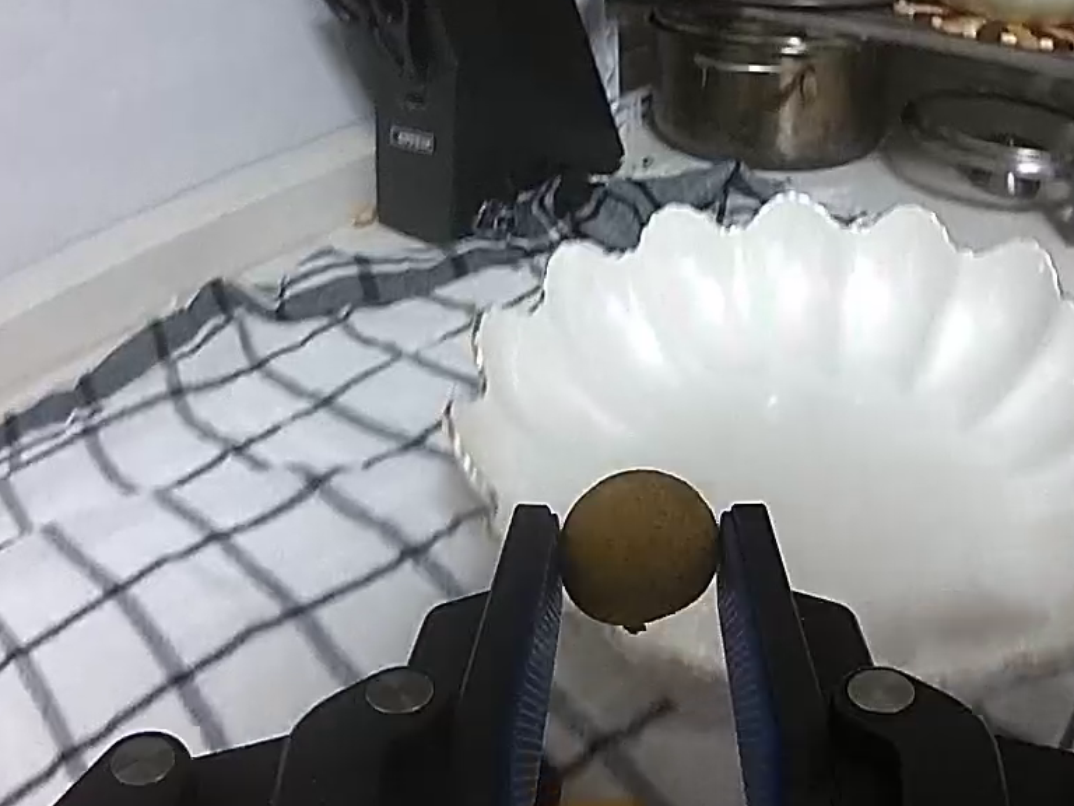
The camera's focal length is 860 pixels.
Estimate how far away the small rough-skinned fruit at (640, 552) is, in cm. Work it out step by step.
True size ≈ 2.1 cm
Edges: (603, 479), (671, 614)
Size in pixels = sqrt((671 - 603)^2 + (614 - 479)^2) = 151 px
Distance = focal length * true size / size in pixels = 860 * 2.1 / 151 = 12.0 cm
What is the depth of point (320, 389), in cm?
41.8
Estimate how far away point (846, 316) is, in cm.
41.7
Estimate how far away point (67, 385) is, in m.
0.413
